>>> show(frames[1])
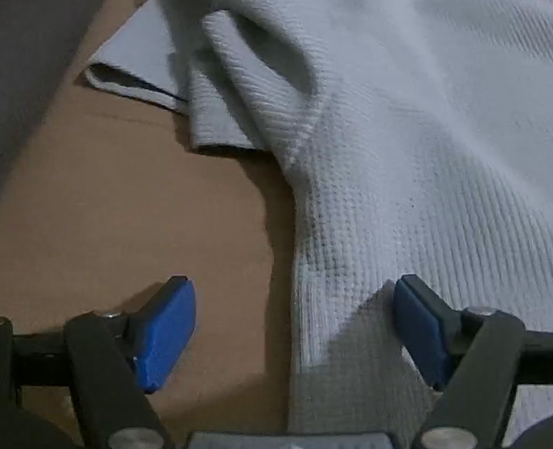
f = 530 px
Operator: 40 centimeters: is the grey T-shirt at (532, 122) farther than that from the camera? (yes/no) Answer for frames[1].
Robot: No
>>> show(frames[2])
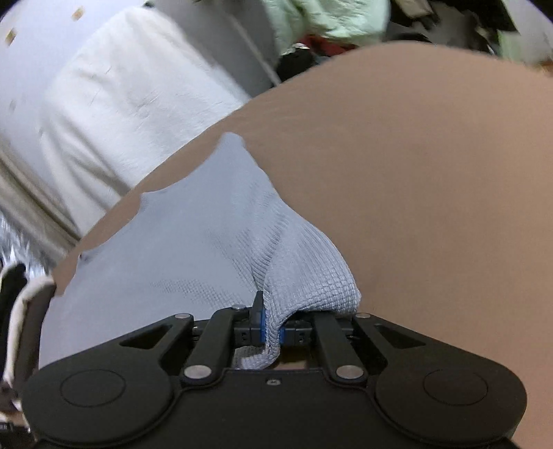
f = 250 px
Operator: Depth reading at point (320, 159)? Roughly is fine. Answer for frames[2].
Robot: About 23 centimeters from the camera.
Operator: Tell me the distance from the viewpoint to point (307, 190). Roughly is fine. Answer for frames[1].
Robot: The camera is 17 centimeters from point (307, 190).
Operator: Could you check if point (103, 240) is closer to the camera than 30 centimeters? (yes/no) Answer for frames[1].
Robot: Yes
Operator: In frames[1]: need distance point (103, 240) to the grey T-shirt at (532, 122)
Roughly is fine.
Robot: Roughly 17 centimeters.
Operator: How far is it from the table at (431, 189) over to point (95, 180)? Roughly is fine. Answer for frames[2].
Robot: That's roughly 98 centimeters.
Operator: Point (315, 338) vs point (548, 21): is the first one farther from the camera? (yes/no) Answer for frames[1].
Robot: No
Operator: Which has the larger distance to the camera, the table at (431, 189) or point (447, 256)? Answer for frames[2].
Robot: The table at (431, 189) lies farther out.
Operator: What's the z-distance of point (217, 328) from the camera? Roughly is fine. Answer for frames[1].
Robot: Maybe 15 centimeters.
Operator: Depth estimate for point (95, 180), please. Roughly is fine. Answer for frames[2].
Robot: It's 75 centimeters away.
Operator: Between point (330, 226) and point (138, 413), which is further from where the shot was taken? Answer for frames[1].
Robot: Point (330, 226) is more distant.
